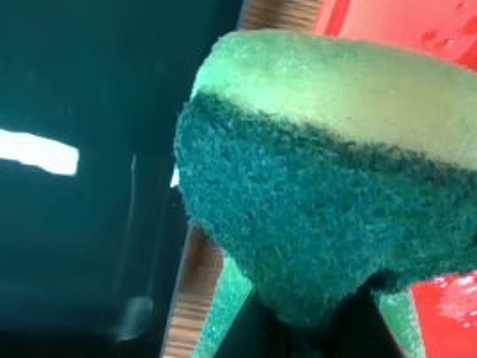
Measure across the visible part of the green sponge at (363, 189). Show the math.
Actual size ≈ 3.9 cm
Endpoints: (307, 36), (401, 290)
Size in the image = sqrt((401 - 307)^2 + (290 - 36)^2) = 271 px
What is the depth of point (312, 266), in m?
0.077
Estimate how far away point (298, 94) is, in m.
0.078
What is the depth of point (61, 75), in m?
0.223
